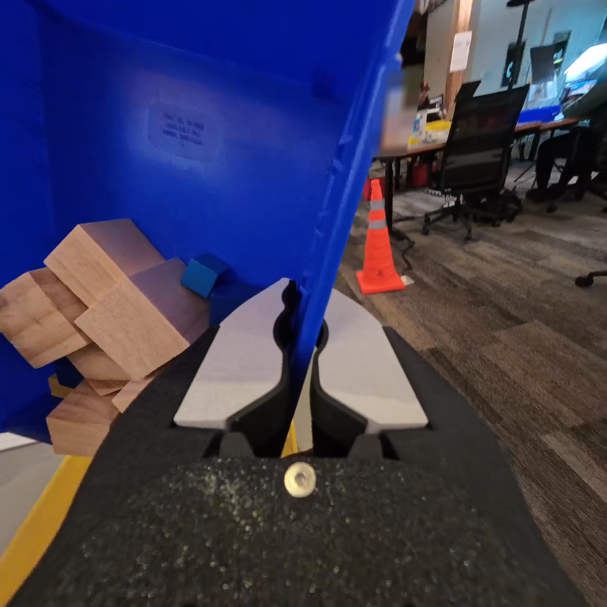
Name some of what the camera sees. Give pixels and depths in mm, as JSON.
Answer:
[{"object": "black office chair", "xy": [476, 148], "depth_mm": 1990}, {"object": "small blue cube", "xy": [200, 274], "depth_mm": 160}, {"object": "orange traffic cone", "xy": [377, 249], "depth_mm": 1711}]

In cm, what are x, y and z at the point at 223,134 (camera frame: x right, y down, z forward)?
(-4.7, -10.1, 15.2)

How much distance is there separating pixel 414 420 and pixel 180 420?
0.058 meters

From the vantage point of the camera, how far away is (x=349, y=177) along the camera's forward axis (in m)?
0.075

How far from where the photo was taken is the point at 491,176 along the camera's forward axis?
2.091m

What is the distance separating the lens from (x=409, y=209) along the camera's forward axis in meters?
3.267

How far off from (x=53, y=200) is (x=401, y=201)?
4045 mm

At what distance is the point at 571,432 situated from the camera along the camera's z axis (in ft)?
2.879

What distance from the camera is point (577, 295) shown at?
1432 mm

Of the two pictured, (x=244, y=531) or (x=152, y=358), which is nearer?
(x=244, y=531)

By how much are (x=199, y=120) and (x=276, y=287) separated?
118 mm

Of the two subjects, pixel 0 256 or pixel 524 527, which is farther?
pixel 0 256

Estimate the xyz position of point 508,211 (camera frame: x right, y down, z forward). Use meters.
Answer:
(1.946, -0.873, 2.413)

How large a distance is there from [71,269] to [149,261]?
0.128 ft

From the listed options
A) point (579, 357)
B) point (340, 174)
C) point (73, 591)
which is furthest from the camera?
point (579, 357)

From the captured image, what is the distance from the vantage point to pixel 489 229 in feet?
7.760

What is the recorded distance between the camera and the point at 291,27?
4.44 inches

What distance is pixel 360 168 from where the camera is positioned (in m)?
0.073
